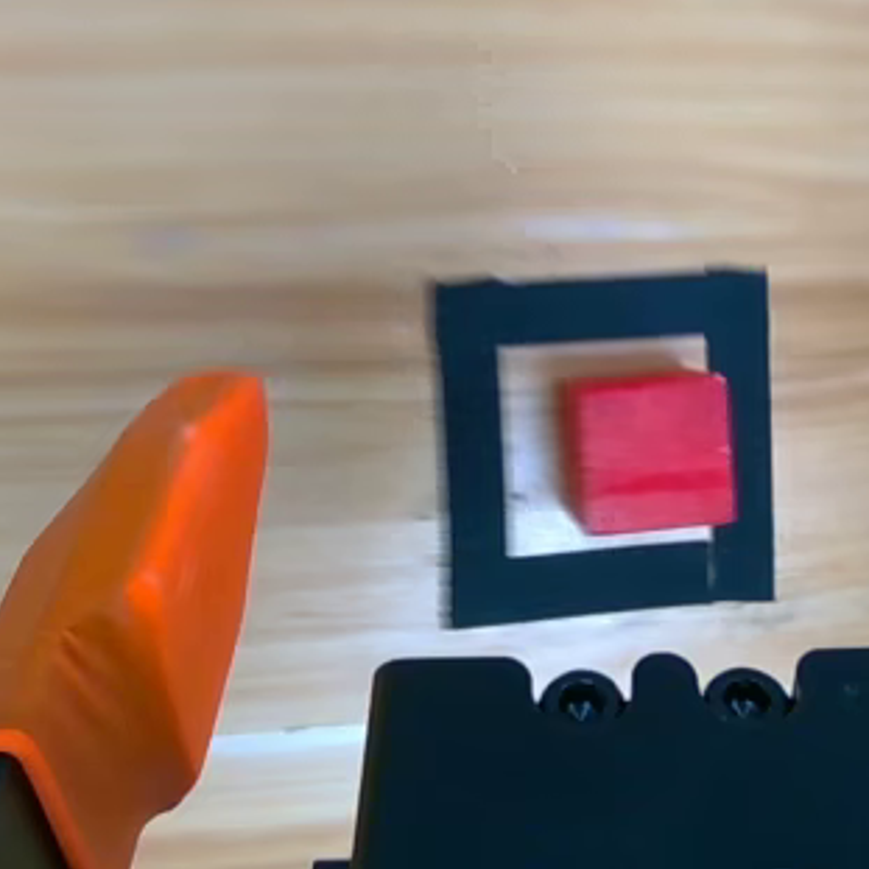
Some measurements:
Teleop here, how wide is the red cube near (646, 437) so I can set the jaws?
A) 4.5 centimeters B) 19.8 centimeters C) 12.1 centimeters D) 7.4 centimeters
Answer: A
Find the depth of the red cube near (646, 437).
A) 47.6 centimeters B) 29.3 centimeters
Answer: B
